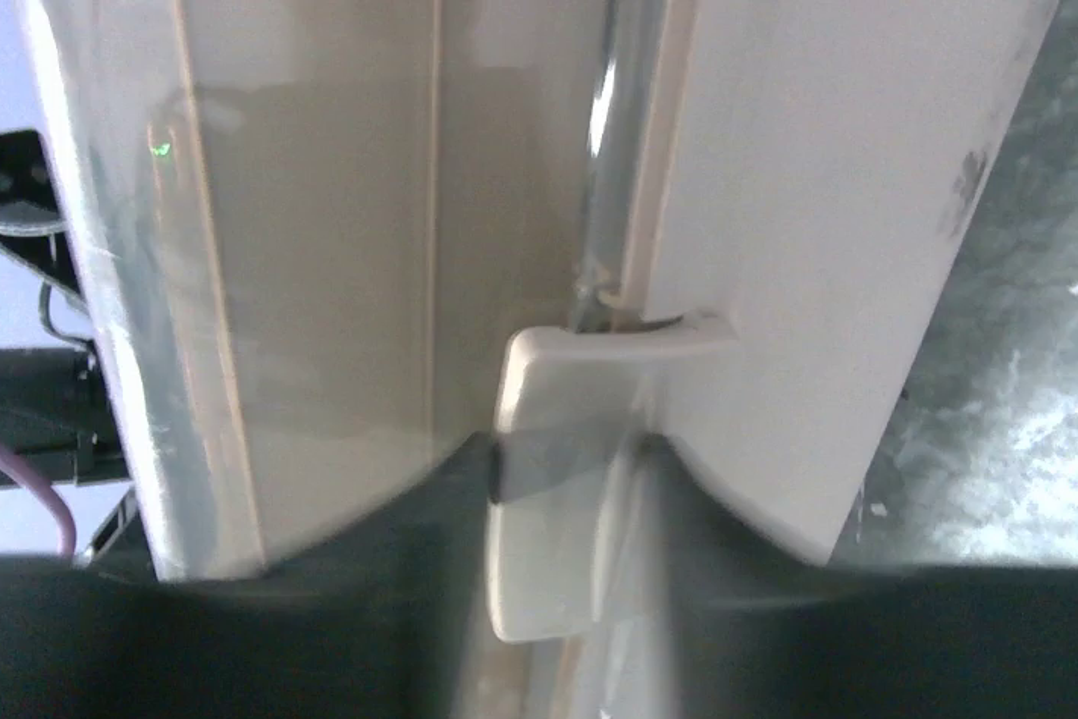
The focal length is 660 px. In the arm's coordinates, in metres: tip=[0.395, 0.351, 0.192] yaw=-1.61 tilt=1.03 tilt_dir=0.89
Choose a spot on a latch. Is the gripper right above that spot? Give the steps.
Latch: at (608, 357)
Spot straight below the gripper: (955, 321)
Gap right in the image: about 0.024 m (measured parallel to the ground, though from here the point appears left of the landing spot)
Gap up in the image: about 0.028 m (measured parallel to the ground, though from here the point appears below the landing spot)
Image right, in the arm's axes = (cos(yaw), sin(yaw)) = (cos(-1.61), sin(-1.61)) = (-0.039, -0.999)
Image up, in the arm's axes = (-sin(yaw), cos(yaw)) = (0.999, -0.039)
Move = gap right * image right + gap up * image up = 0.024 * (-0.039, -0.999) + 0.028 * (0.999, -0.039) = (0.027, -0.025) m
Target = tip + move = (0.395, 0.351) + (0.027, -0.025) = (0.422, 0.326) m
Length of the move = sqrt(0.027^2 + (-0.025)^2) = 0.037 m
Lined up (within 0.02 m)? 0.037 >= 0.02, so no
